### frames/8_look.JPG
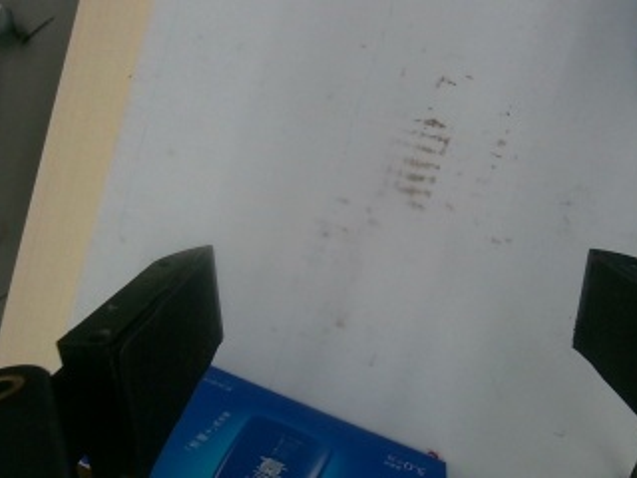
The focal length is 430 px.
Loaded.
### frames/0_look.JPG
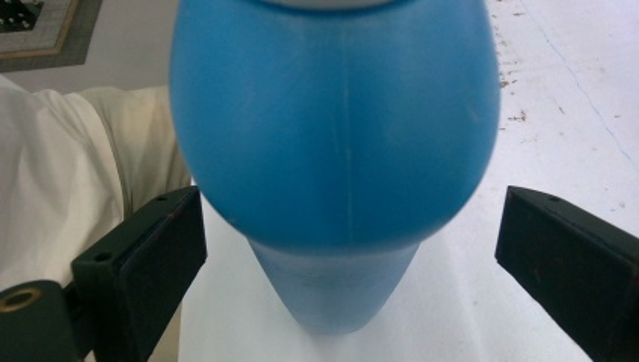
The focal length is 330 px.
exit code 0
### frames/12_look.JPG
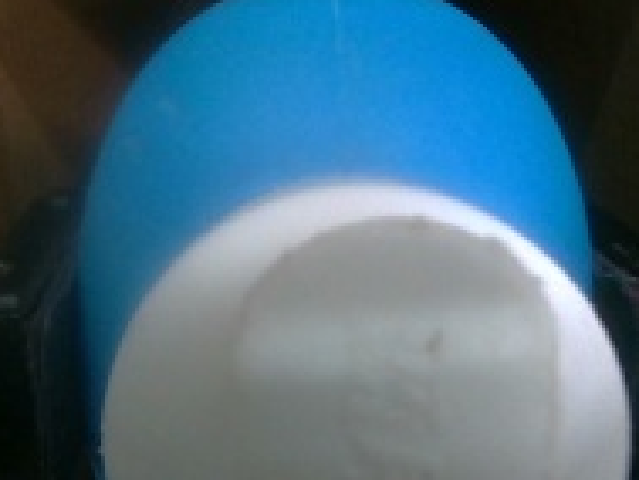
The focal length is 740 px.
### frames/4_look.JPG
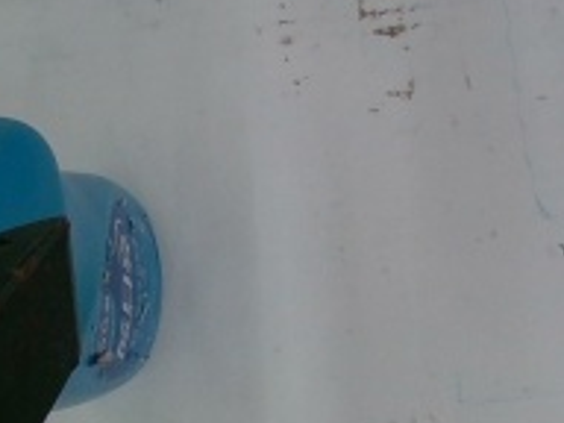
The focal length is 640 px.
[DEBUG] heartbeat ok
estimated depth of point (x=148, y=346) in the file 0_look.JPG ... 6.7 cm.
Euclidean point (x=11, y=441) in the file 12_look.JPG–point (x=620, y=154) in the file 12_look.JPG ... 9.6 cm.
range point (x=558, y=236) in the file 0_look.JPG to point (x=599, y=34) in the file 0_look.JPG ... 32.0 cm.
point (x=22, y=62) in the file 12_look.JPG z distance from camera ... 10.7 cm.
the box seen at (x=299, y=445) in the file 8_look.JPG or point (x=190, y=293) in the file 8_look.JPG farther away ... The box seen at (x=299, y=445) in the file 8_look.JPG.
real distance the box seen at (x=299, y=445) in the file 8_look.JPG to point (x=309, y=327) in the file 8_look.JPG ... 9.2 cm.
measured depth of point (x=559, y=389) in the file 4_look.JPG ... 30.9 cm.
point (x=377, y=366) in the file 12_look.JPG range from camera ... 5.9 cm.
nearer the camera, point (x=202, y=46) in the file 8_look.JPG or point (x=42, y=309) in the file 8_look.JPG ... Point (x=202, y=46) in the file 8_look.JPG.
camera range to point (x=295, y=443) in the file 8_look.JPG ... 31.8 cm.
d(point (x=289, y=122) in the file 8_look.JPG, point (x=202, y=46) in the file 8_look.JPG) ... 10.2 cm.
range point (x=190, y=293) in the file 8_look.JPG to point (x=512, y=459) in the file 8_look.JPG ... 35.7 cm.
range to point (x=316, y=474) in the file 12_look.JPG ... 6.0 cm.
